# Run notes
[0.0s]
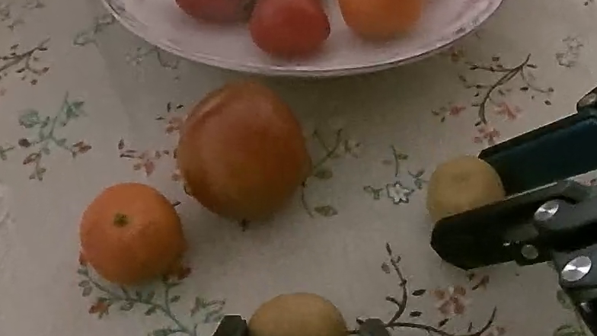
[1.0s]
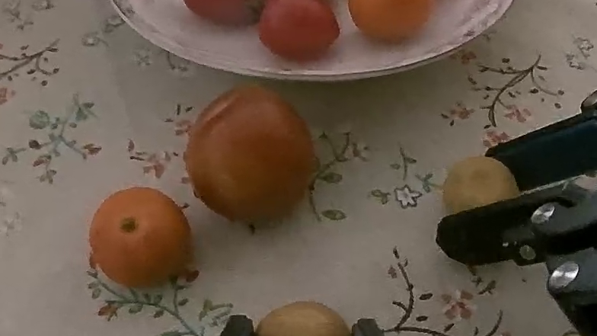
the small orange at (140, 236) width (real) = 3 centimetres
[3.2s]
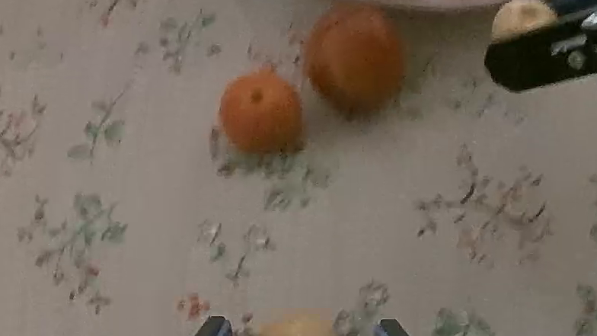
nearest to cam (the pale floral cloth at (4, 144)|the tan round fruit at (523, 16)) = The tan round fruit
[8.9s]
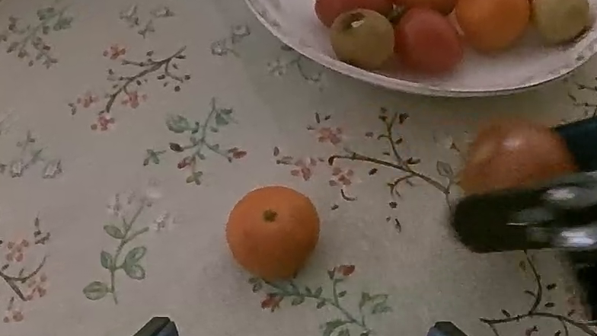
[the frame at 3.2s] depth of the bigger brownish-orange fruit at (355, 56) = 21 centimetres
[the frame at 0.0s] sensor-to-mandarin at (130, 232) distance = 17 centimetres
